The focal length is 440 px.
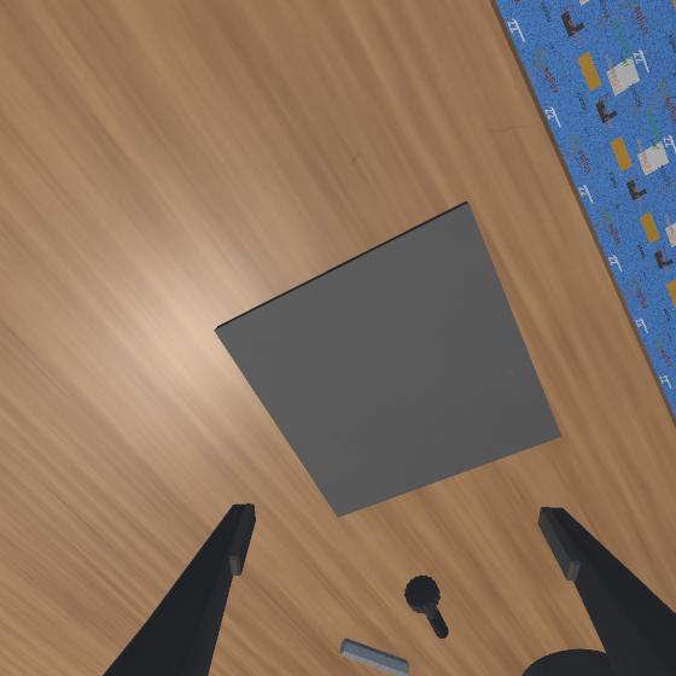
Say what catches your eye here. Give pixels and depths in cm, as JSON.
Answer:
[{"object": "tile", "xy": [395, 366], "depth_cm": 14.8}, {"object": "bolt", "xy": [426, 601], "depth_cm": 17.8}]

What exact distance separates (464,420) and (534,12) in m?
1.03

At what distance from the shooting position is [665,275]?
1.05m

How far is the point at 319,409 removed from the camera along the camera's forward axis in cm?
15.6

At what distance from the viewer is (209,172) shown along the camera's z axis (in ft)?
0.43

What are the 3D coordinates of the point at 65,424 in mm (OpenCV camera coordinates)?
(-104, 33, 169)

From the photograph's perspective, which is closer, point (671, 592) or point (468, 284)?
point (468, 284)

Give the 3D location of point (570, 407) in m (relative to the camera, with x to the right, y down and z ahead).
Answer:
(0.082, 0.024, 0.155)

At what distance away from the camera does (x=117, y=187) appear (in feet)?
0.44

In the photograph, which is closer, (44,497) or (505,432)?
(505,432)

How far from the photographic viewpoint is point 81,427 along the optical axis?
0.17m

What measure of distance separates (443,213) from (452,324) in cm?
3.5

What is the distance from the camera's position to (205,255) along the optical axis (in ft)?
0.46

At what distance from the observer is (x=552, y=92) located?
3.013ft

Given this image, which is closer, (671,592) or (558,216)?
(558,216)

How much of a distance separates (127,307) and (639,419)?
182mm

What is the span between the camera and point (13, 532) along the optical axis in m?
0.19

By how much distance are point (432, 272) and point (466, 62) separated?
56mm
